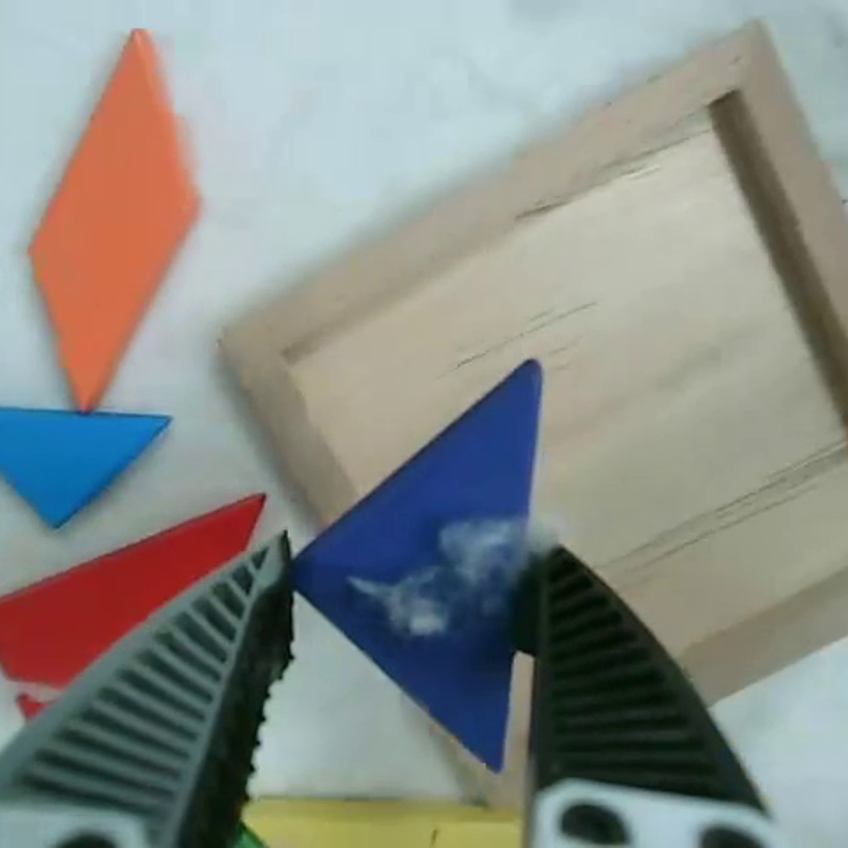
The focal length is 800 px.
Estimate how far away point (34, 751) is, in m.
0.083
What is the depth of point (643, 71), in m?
0.158
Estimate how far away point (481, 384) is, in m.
0.170
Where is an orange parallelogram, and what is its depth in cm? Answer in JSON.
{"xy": [115, 221], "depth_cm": 16.4}
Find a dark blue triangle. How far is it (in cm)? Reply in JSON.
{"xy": [431, 548], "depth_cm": 11.3}
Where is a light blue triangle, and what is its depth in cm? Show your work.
Pixel: (52, 451)
Endpoints: (50, 527), (56, 410)
Size in the image = sqrt((56 - 50)^2 + (527 - 410)^2) = 117 px
Real size: about 2.5 cm
Depth = focal length * real size / size in the image = 800 * 2.5 / 117 = 17.1 cm
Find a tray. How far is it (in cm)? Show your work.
Pixel: (488, 195)
Endpoints: (483, 173), (746, 684)
Size in the image = sqrt((746 - 483)^2 + (684 - 173)^2) = 575 px
Real size: about 12.5 cm
Depth = focal length * real size / size in the image = 800 * 12.5 / 575 = 17.4 cm
